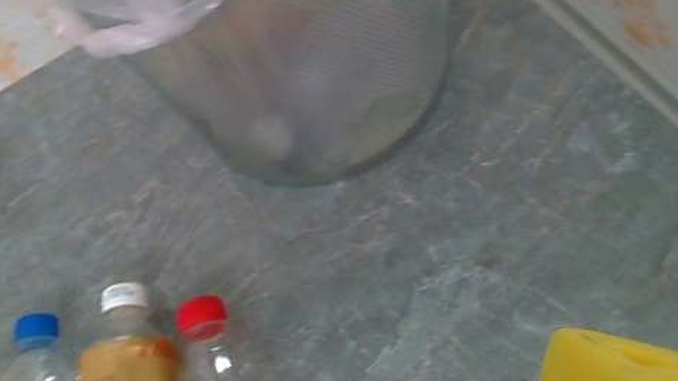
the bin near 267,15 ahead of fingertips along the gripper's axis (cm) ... 19.1
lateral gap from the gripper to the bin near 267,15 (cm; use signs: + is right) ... 0.4
